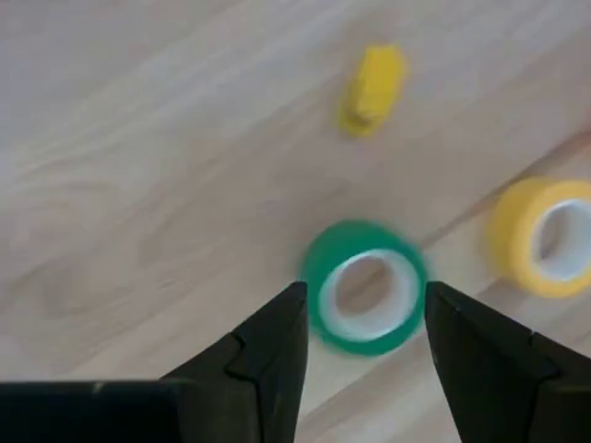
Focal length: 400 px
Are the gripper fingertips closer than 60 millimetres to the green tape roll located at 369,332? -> No.
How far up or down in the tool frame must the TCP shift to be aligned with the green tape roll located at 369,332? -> 56 millimetres down.
